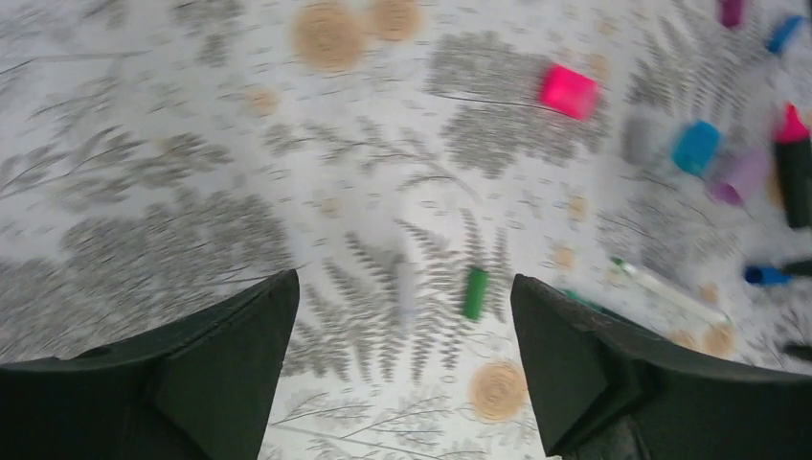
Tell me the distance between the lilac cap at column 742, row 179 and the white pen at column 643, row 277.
10.2cm.
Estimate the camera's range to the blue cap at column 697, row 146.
28.5cm.
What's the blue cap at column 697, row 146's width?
2.6cm.
